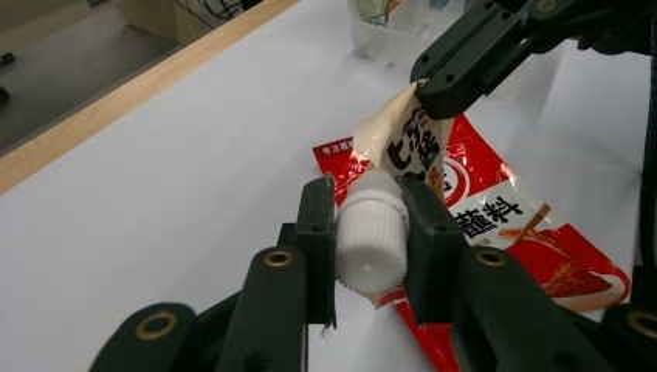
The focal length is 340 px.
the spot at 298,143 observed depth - 34.6 centimeters
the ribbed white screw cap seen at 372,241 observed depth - 8.2 centimeters
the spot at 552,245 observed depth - 24.2 centimeters
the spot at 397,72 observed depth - 41.8 centimeters
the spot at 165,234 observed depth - 28.3 centimeters
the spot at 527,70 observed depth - 36.7 centimeters
